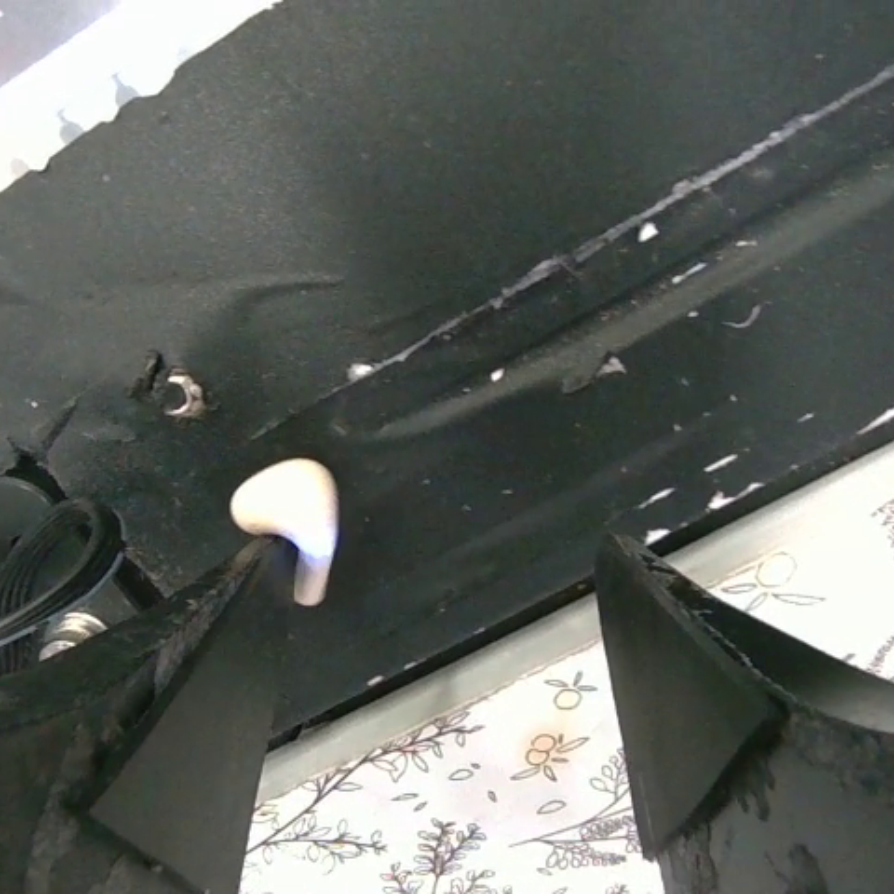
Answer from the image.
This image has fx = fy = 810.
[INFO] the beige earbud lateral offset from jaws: 3 cm to the left
